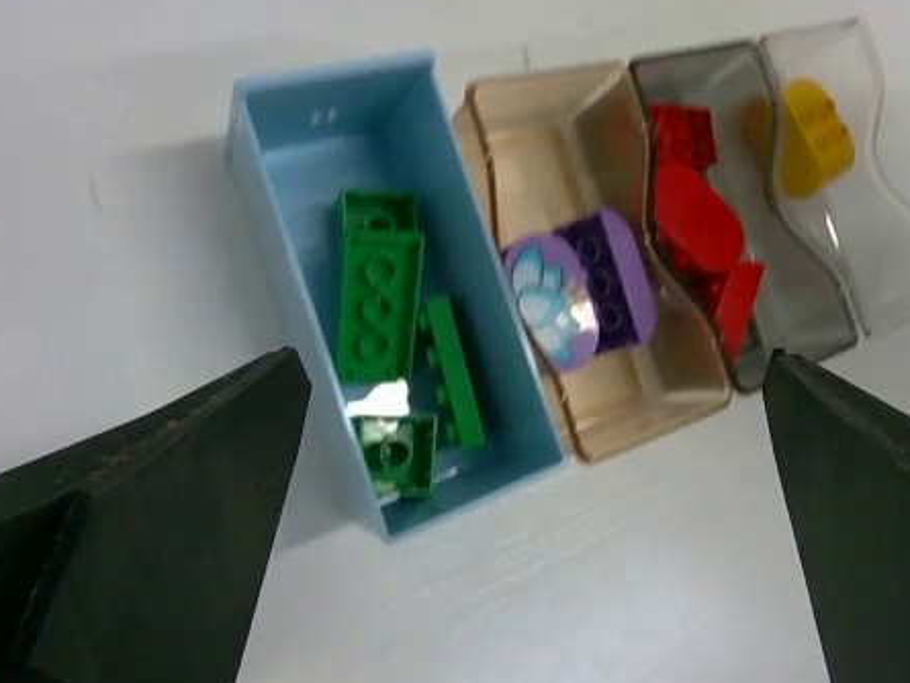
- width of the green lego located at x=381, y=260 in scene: 1.2 in
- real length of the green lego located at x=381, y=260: 2.5 in
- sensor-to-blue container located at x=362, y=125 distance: 13.8 in
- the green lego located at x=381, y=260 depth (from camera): 12.9 in
